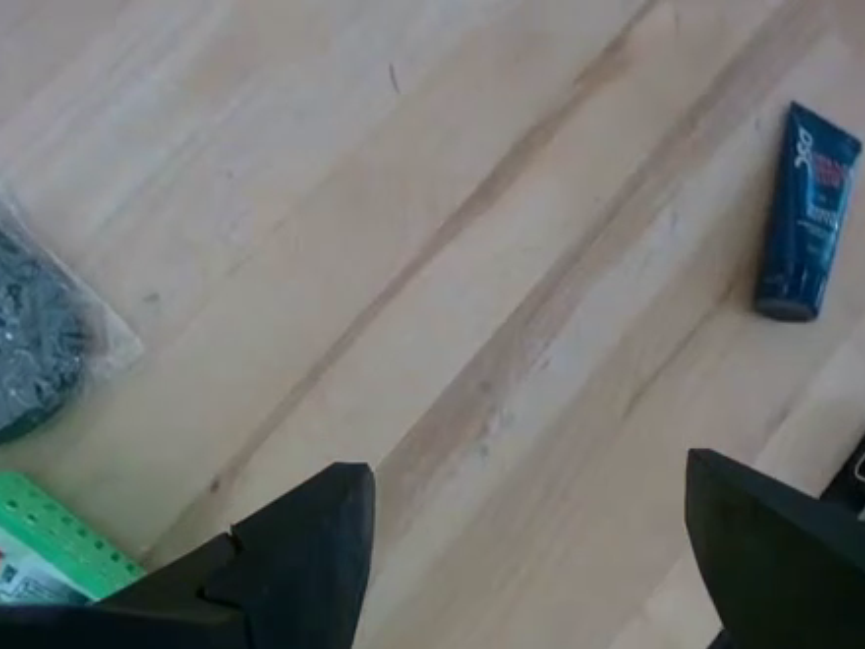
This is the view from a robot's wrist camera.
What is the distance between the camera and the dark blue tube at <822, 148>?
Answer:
30.3 centimetres.
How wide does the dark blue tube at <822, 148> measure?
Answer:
3.3 centimetres.
